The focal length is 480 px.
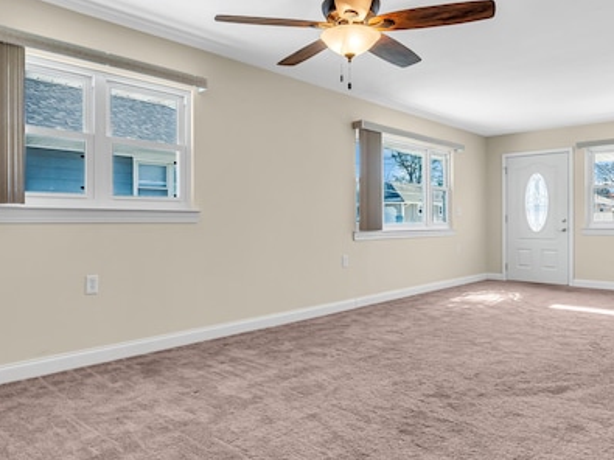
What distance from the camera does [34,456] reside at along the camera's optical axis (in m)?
2.00

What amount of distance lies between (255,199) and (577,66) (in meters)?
3.24

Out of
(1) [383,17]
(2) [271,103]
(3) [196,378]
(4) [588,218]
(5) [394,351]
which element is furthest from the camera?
(4) [588,218]

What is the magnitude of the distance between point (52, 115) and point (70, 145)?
0.22 metres

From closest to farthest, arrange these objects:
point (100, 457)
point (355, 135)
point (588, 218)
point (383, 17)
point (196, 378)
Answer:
point (100, 457), point (383, 17), point (196, 378), point (355, 135), point (588, 218)

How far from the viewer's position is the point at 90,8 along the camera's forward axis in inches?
126

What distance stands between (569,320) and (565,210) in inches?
118

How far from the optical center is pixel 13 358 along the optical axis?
2919 mm

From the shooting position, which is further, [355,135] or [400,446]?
[355,135]

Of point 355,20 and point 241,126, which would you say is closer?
point 355,20

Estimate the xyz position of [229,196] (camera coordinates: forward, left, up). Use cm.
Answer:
(413, 68, 29)

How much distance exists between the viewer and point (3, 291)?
9.43 feet

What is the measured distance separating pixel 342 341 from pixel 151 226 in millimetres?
1803

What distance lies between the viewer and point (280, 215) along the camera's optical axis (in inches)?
181

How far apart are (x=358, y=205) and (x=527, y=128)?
11.7ft

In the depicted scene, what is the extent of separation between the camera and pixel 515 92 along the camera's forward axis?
5390 mm

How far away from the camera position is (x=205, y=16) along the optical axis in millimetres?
3392

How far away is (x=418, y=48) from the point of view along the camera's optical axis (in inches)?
159

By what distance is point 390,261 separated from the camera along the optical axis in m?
6.01

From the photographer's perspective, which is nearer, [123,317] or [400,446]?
[400,446]

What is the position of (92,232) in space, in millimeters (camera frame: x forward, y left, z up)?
(3281, 1500, -15)

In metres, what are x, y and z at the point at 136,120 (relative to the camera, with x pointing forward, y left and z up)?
(3.59, 1.31, 0.84)

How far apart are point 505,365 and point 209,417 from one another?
2054 millimetres
